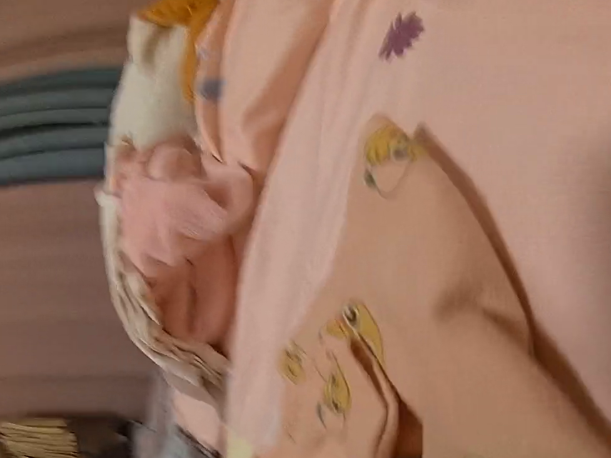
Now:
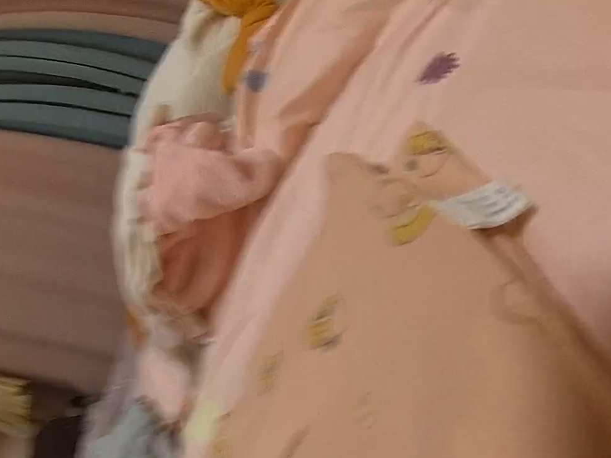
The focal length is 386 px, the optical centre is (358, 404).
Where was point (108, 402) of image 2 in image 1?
[151, 429]
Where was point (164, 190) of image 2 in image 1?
[138, 237]
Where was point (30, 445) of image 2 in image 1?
out of view
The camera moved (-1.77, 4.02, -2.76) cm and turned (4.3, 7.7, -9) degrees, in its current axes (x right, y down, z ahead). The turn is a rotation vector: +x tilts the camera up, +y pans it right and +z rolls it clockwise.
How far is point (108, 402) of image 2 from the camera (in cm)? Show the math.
In image 1: (151, 429)
Lens distortion: too large to triangulate
Estimated depth ≈ 94.9 cm
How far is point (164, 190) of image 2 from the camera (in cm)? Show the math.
In image 1: (138, 237)
Lens distortion: too large to triangulate
Estimated depth ≈ 25.6 cm
